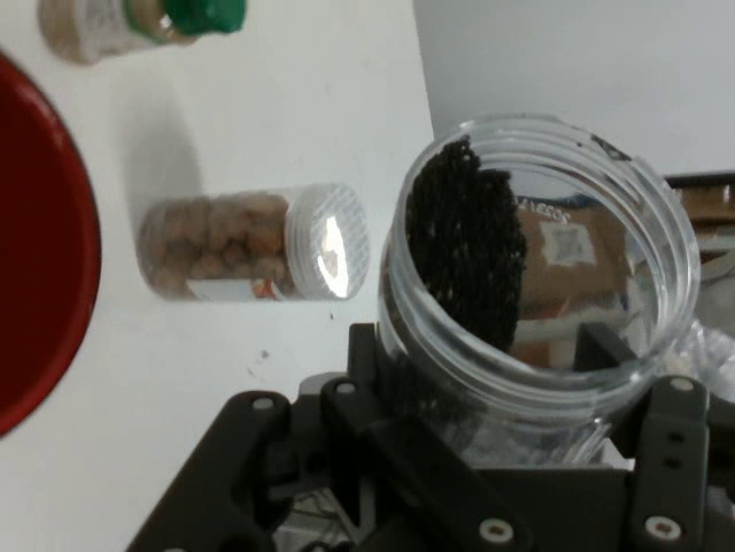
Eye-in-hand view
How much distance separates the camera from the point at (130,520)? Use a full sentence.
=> From the viewpoint of this photo, the point at (130,520) is 393 millimetres away.
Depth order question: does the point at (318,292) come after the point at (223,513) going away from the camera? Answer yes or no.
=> Yes
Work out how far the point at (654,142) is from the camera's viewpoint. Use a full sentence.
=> From where the picture was taken, the point at (654,142) is about 937 millimetres away.
